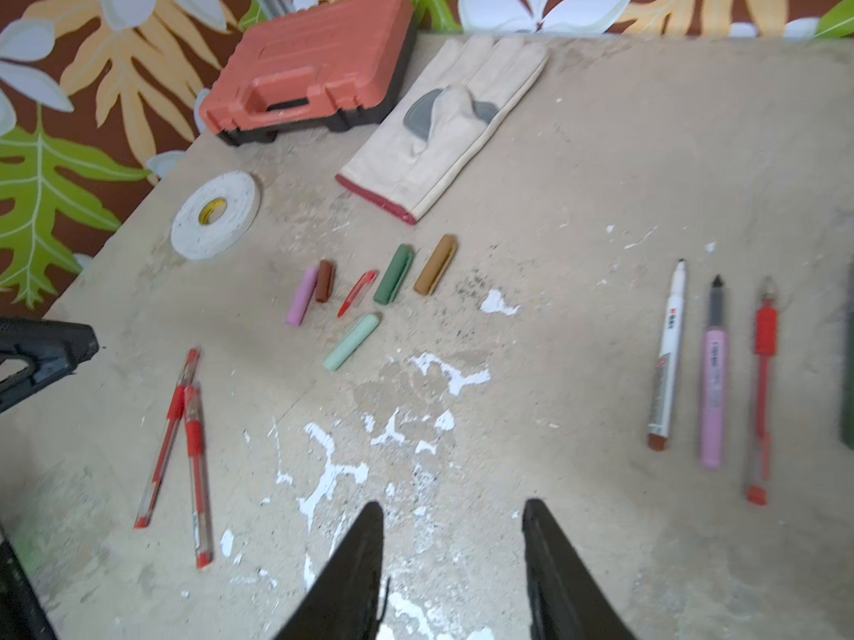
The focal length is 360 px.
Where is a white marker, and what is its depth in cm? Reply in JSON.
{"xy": [674, 307], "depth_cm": 25.0}
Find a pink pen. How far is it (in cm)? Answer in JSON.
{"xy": [714, 374], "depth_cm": 22.5}
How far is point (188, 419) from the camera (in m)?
0.327
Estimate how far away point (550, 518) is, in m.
0.085
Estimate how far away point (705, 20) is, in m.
0.379
